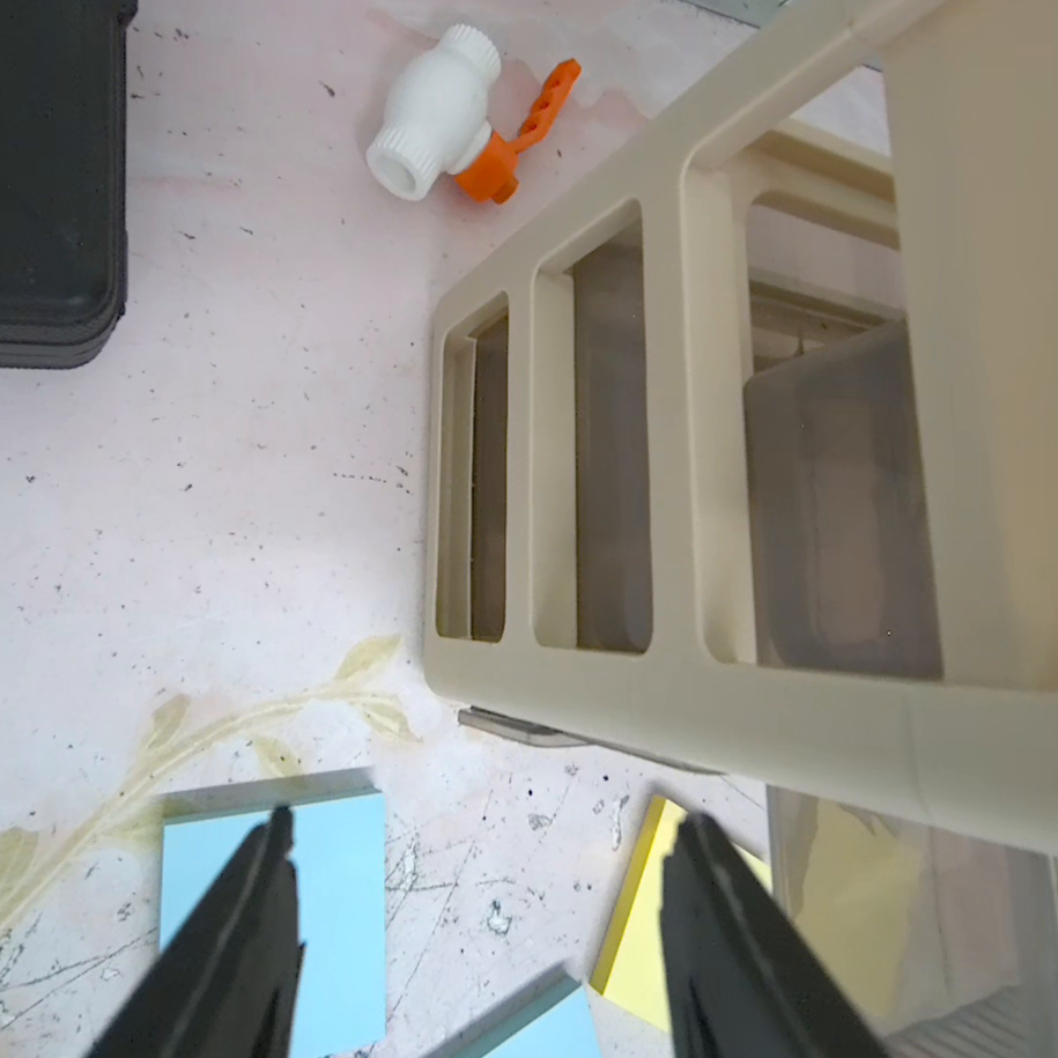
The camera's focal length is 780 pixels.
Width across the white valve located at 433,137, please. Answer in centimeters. 4.5 cm
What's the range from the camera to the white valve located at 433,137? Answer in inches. 13.0 in
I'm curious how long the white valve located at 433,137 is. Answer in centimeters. 7.6 cm
